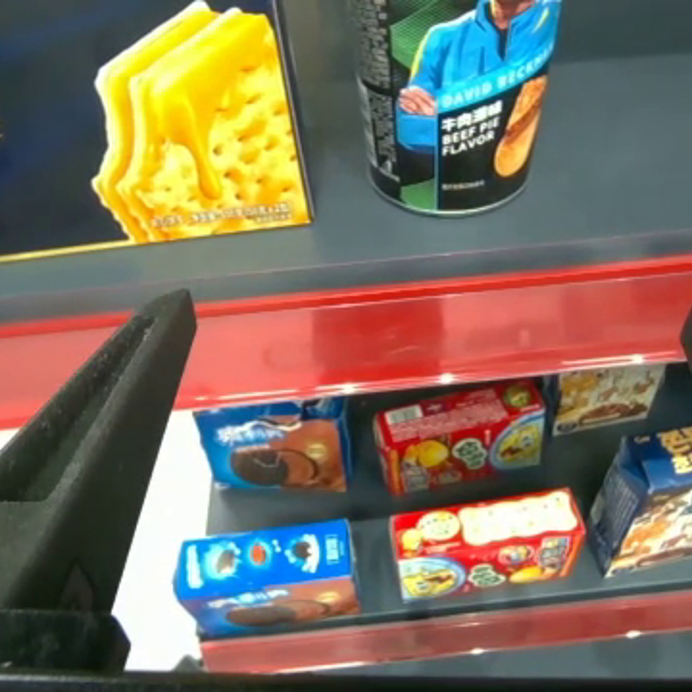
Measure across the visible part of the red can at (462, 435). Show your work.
True size ≈ 16.1 cm
Edge pixels: (381, 453), (544, 418)
Size in pixels = √((544 - 381)² + (453 - 418)²) = 167 px
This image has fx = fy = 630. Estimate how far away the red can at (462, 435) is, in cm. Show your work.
Depth = focal length · true size / size in pixels = 630 · 16.1 / 167 = 60.7 cm
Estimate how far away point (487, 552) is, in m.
0.531
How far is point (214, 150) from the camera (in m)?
0.243
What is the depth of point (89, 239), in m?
0.265
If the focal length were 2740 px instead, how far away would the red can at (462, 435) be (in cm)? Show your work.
Depth = focal length · true size / size in pixels = 2740 · 16.1 / 167 = 264.2 cm
